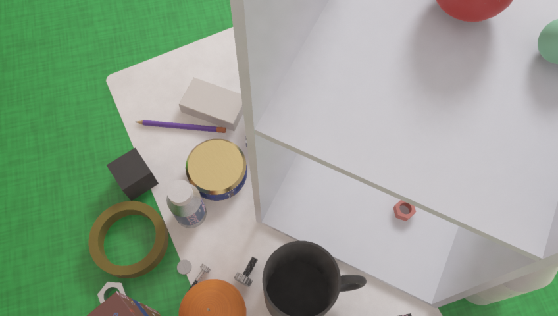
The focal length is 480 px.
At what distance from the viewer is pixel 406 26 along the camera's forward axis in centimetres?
45.2

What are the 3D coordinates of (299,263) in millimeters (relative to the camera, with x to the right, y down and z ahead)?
(27, 141, 646)

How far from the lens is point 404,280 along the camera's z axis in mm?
634

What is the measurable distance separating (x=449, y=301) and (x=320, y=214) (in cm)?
19.7

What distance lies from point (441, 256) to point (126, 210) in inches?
16.94

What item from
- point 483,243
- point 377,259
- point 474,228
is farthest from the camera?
point 377,259

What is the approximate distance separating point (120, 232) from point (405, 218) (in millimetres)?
392

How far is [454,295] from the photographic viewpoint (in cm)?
54.3

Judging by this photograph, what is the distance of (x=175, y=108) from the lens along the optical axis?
2.440ft

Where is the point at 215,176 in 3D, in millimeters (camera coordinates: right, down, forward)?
(-87, 25, 662)

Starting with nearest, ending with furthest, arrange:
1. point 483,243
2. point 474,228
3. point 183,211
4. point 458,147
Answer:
1. point 474,228
2. point 458,147
3. point 483,243
4. point 183,211

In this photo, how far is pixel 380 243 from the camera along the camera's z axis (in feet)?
2.142

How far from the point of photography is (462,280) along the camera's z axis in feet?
1.762

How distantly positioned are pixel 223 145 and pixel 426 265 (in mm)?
322

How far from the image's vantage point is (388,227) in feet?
2.173

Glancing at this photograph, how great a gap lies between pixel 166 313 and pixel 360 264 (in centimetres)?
26.2

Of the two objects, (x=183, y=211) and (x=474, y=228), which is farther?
(x=183, y=211)

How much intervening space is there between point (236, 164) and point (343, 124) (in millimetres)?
286

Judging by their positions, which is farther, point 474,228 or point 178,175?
point 178,175

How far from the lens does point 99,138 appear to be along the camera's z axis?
2.372 feet

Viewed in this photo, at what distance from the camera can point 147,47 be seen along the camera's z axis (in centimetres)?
79.0

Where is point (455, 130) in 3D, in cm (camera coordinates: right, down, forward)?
(14.9, -2.3, 40.8)

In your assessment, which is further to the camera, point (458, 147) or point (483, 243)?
point (483, 243)
